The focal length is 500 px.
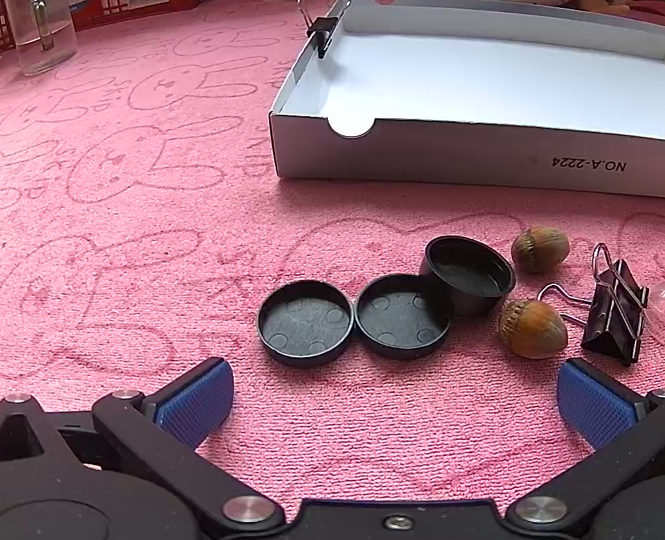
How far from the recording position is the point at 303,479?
0.138 metres

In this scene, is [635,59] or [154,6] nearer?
[635,59]

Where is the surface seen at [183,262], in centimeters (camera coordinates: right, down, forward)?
(-6.3, -0.3, 20.5)

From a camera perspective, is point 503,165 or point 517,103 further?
point 517,103

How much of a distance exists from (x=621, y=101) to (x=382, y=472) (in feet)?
0.969

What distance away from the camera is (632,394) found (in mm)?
95

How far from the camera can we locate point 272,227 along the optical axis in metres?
0.216

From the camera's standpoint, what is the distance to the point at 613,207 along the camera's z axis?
20.8 centimetres

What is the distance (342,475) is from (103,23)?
650 mm

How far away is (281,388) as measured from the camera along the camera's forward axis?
0.526 ft

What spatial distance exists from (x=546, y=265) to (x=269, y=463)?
0.403 ft

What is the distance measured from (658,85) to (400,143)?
25.5cm

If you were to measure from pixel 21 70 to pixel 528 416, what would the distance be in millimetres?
595

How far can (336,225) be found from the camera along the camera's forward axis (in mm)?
214

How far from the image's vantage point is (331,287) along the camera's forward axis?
179 mm

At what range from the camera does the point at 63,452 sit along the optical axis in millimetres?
71

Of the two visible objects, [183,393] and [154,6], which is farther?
[154,6]

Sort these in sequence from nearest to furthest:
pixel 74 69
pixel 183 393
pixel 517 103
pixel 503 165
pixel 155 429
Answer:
pixel 155 429, pixel 183 393, pixel 503 165, pixel 517 103, pixel 74 69

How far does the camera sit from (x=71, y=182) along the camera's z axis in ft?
0.860

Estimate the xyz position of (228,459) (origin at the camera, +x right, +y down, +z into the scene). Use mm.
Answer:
(-33, 58, 143)

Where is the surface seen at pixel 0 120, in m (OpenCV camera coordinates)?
(-0.301, -0.125, 0.357)

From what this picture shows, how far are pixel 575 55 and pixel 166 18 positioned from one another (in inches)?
18.04

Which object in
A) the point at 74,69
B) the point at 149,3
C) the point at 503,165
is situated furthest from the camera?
the point at 149,3
